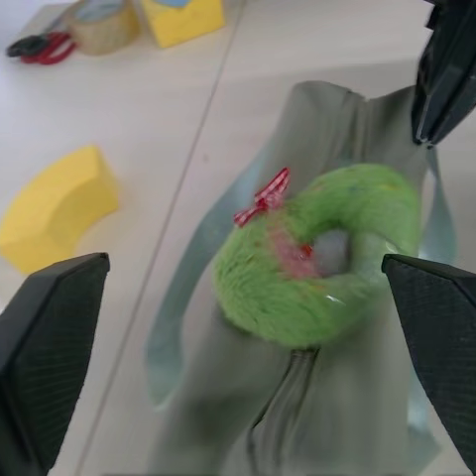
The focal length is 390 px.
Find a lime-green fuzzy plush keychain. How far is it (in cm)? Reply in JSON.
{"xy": [276, 295], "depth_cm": 12.3}
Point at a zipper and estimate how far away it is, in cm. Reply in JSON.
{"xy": [274, 425], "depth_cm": 11.5}
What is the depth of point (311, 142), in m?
0.192
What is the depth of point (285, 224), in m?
0.140
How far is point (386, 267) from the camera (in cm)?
10.2
